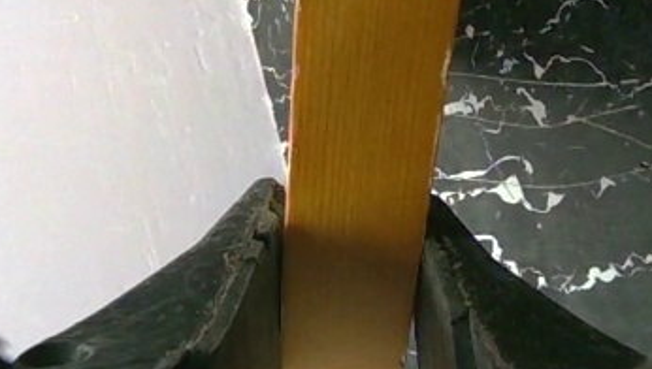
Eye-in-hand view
> How far away from the viewer does point (649, 19) sit, in inches?
11.7 inches
> How far away from the viewer does point (51, 110) sit, in inches?
22.2 inches
> How far away from the viewer does point (83, 68) sit, in inches?
22.7 inches
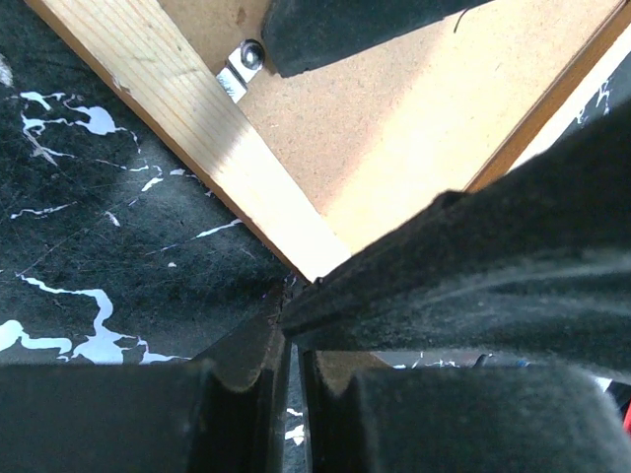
> How far away from the viewer does point (503, 37) sit, in inches?
6.0 inches
> How far away from the viewer does point (337, 213) sit, in inches?
5.4 inches
> How far away from the viewer does point (145, 316) sit, in inches?
4.7 inches
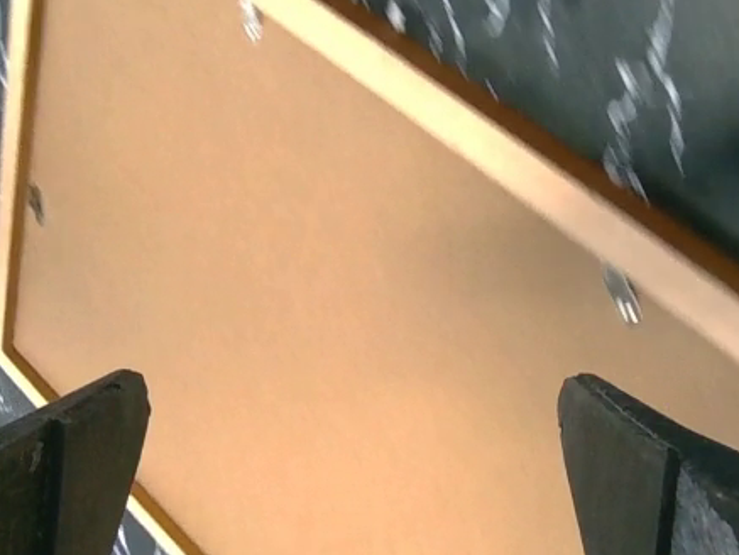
> How far away from the viewer does point (525, 65) sit, in inches?
9.2 inches
> How far away from the viewer does point (188, 466) sit, in inches?
16.3 inches
> How far away from the viewer does point (594, 234) sit, in inches?
8.6 inches
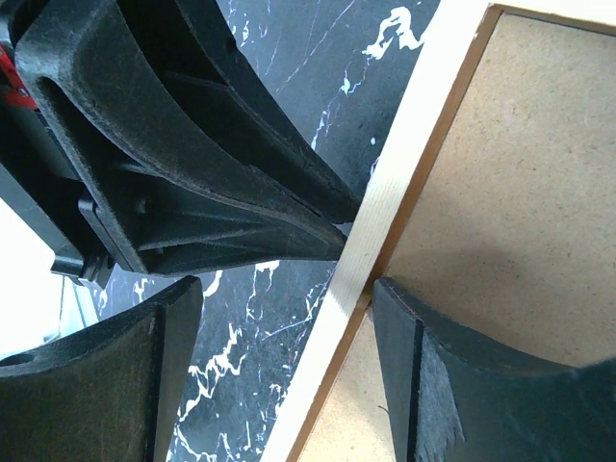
> How far away from the viewer does point (139, 90) sit, in inches?
3.5 inches
> How far away from the viewer does point (152, 316) sit, in inches?
4.0 inches
> How far away from the viewer does point (604, 243) sit, in inches?
3.9 inches
